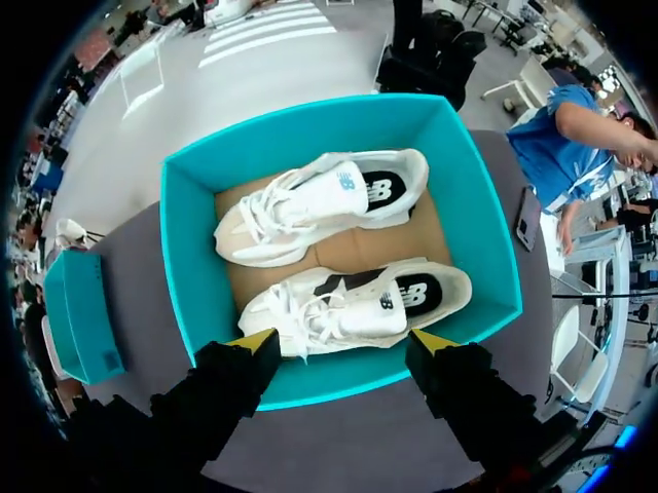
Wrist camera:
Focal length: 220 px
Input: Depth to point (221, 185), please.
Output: 11.4 inches
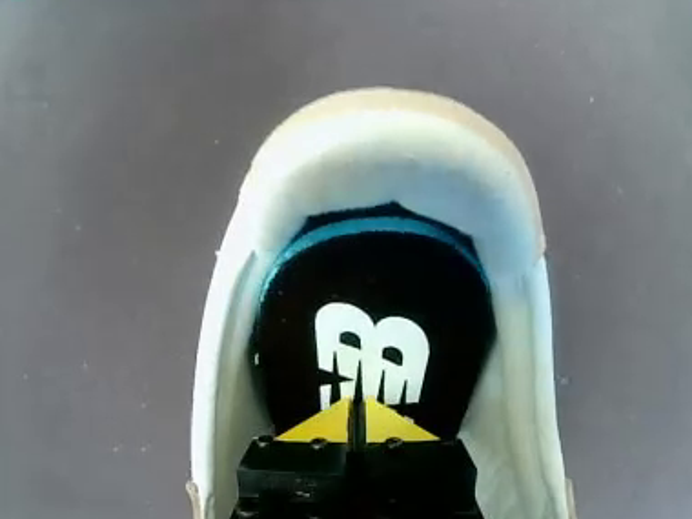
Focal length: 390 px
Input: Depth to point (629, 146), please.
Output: 6.5 inches
